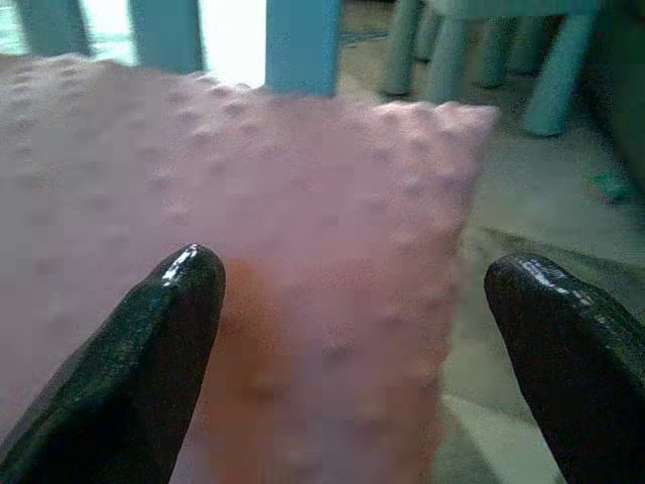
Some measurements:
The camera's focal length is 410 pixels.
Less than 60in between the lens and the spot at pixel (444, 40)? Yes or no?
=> yes
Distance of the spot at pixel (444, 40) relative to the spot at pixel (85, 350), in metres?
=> around 0.867m
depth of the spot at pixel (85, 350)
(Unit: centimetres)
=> around 6.5cm
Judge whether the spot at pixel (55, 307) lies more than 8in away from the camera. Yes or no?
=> no
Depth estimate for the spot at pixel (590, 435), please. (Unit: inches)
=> around 2.7in
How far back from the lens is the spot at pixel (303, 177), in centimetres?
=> around 15.6cm
